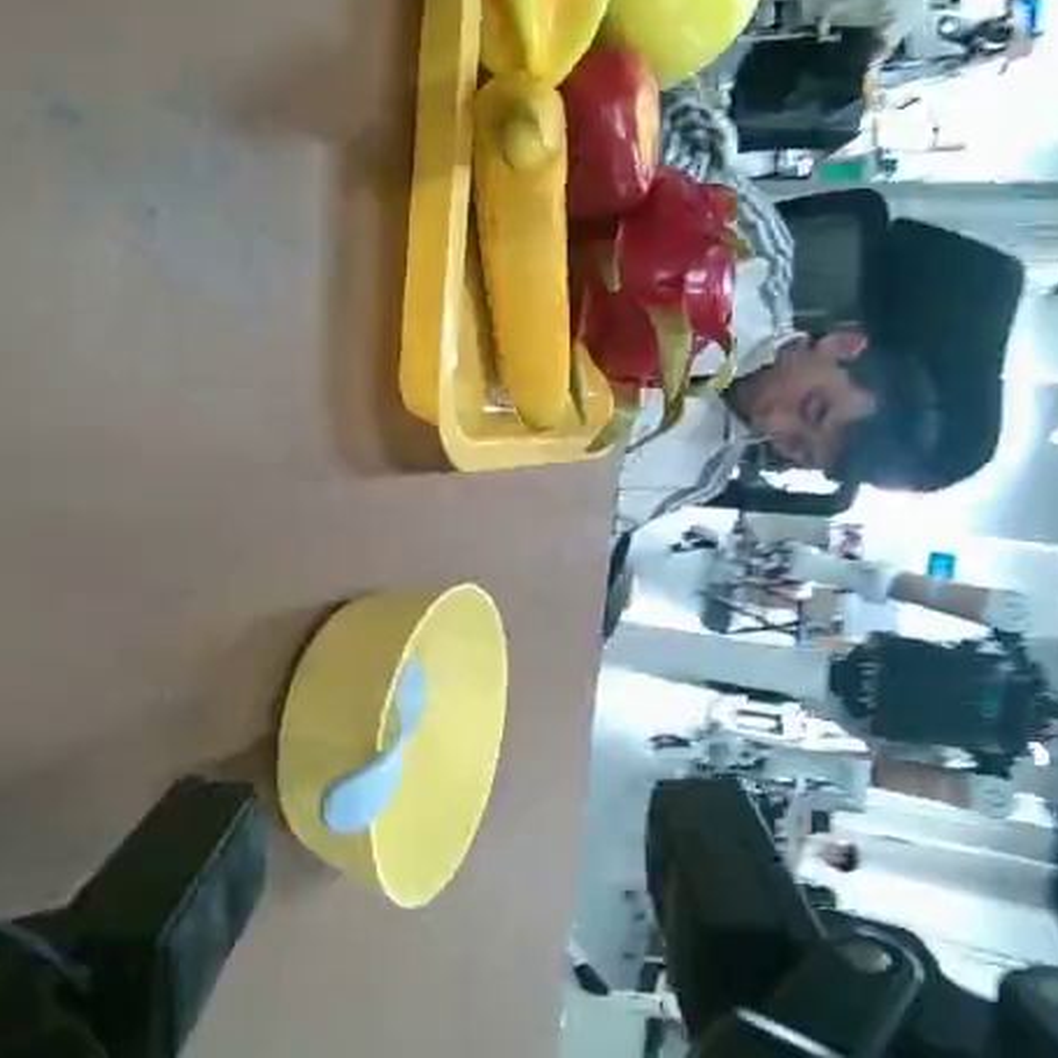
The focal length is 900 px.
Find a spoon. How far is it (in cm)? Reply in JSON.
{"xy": [356, 796], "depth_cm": 26.2}
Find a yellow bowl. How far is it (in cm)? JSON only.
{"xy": [408, 854], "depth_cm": 34.2}
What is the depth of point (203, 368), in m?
0.261
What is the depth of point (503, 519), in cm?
50.0
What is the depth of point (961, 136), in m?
5.543
